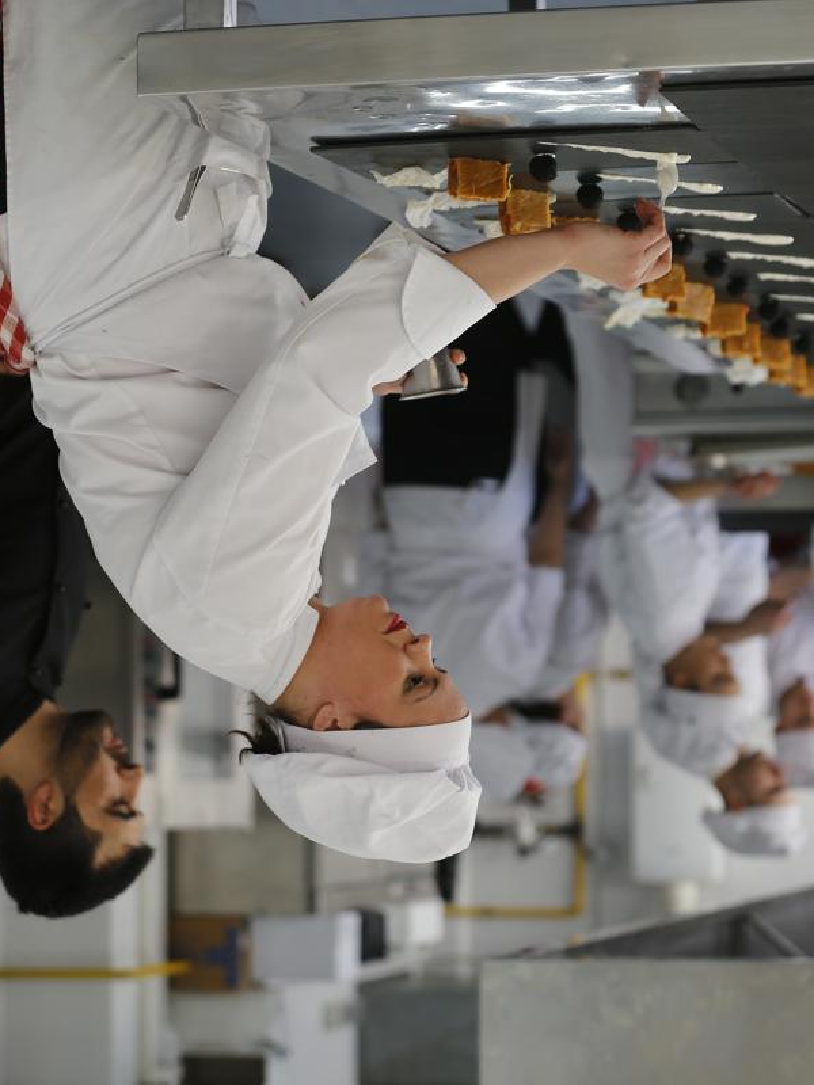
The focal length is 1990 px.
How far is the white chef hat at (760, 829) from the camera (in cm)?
610.2
